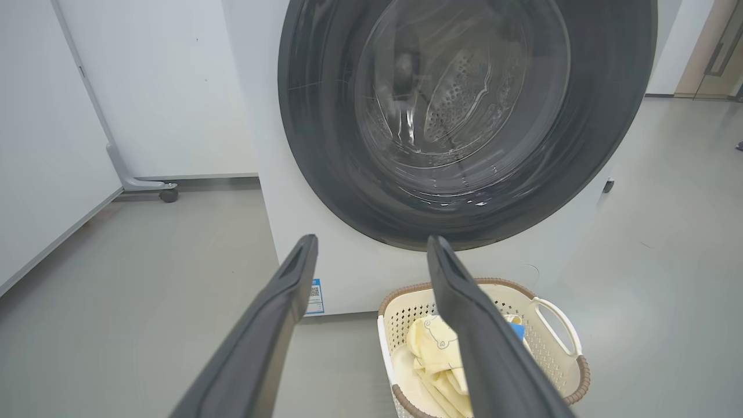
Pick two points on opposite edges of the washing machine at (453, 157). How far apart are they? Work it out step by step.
True size ≈ 50.7 cm
Edges: (258, 157), (610, 157)
Size in pixels = 610 - 258 = 352 px
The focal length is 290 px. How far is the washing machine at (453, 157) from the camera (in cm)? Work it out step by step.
Distance from the camera = focal length · true size / size in pixels = 290 · 50.7 / 352 = 41.8 cm
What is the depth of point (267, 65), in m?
0.34
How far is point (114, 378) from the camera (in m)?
0.52
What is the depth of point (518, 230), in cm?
46.9
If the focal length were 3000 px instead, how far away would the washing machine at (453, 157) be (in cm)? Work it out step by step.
Distance from the camera = focal length · true size / size in pixels = 3000 · 50.7 / 352 = 432.1 cm
